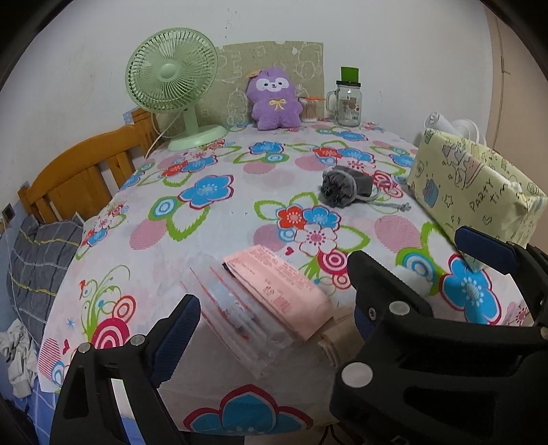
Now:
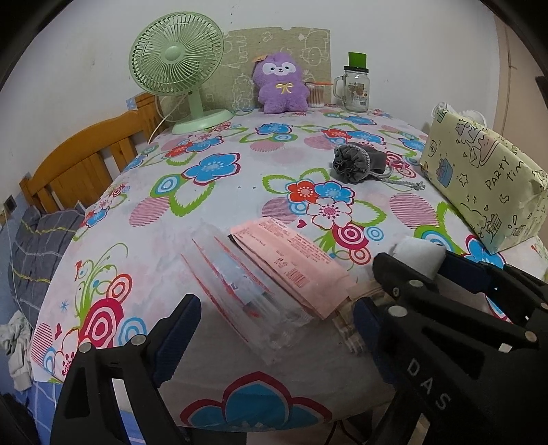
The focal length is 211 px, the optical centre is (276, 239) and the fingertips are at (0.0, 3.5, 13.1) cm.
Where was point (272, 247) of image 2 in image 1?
[261, 276]
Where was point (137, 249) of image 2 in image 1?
[138, 273]
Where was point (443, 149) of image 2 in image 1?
[429, 170]
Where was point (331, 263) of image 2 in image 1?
[313, 290]
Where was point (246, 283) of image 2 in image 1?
[237, 309]
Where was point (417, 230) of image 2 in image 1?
[399, 254]
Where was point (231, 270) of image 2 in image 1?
[225, 297]
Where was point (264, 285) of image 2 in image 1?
[253, 312]
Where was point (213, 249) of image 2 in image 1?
[208, 278]
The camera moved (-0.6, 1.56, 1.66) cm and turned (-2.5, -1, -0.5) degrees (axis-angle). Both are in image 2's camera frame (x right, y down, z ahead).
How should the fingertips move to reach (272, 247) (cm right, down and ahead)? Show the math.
Same point in image 1: (261, 276)
Lens distortion: small
Without the rotation = (261, 276) rotated by (2.5, 1, 0.5) degrees = (265, 266)
Disparity in y = 266 - 247 = 19 px
Pixels from centre = 266 - 239 = 27 px
Depth = (focal length * move down - pixels from centre * move ahead) / disparity = (211 * 1.56 - 27 * 1.66) / 19 = (329.16 - 44.82) / 19 = 284.34 / 19 = 15.0 cm
Right of the camera = (x - centre x) * depth / focal length = (272 - 276) * 15.0 / 211 = -0.3 cm
Down from the camera = (y - centre y) * depth / focal length = (247 - 239) * 15.0 / 211 = 0.6 cm
Offset = (right, down, depth) - fingertips = (-0.3, 0.6, 15.0) - (0.0, 3.5, 13.1) = (-0.3, -2.9, 1.9) cm
If I closed now, would that point be between the fingertips? no
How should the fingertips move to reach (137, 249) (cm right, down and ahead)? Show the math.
Same point in image 1: (138, 273)
Lens distortion: too large to triangulate
Depth by eye: about 17.3 cm
Right of the camera: about -13.5 cm
Down from the camera: about 1.0 cm
Offset = (right, down, depth) - fingertips = (-13.5, 1.0, 17.3) - (0.0, 3.5, 13.1) = (-13.5, -2.5, 4.2) cm
If I closed now, would that point be between the fingertips? no
